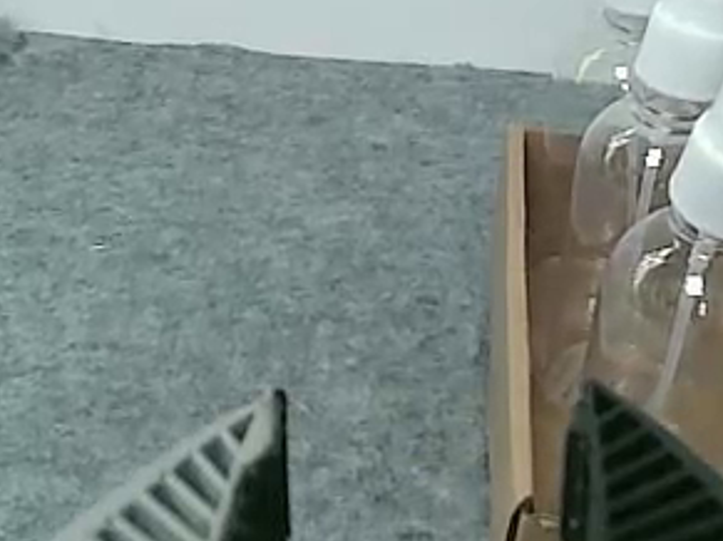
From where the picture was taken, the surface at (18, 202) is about 44.2 centimeters away.
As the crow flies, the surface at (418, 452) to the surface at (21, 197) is 20.2 centimeters.
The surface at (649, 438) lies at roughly 12.3 centimeters from the camera.
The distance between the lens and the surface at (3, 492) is 32.4 centimeters.
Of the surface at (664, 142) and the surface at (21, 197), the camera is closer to the surface at (664, 142).
